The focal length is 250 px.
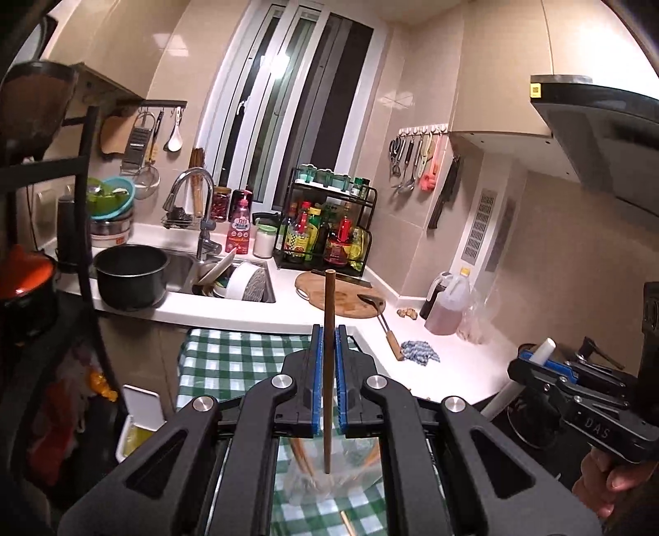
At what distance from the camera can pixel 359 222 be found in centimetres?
125.0

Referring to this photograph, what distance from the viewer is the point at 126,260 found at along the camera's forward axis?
1.860ft

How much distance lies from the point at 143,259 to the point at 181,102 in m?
0.737

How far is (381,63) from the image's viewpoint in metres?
1.010

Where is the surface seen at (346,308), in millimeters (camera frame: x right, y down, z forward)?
(52, 132, 823)

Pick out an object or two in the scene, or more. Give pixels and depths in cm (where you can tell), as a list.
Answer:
- checked cloth [231, 363]: 54.3 cm
- dark chopstick [328, 313]: 12.2 cm
- clear container [330, 478]

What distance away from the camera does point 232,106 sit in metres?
0.987

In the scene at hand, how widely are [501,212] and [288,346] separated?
86.9 cm

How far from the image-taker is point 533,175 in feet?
2.377

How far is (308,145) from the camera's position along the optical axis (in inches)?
45.46

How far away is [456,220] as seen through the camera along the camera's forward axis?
885 millimetres

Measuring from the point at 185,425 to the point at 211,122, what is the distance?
129.2 cm

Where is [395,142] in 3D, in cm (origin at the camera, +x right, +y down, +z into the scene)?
(29.8, -57.6, 104.0)

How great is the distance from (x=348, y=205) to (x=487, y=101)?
2.539 ft

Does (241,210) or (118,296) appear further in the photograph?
(241,210)

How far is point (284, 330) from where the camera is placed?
70.1 cm

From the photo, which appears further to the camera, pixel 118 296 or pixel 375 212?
pixel 375 212
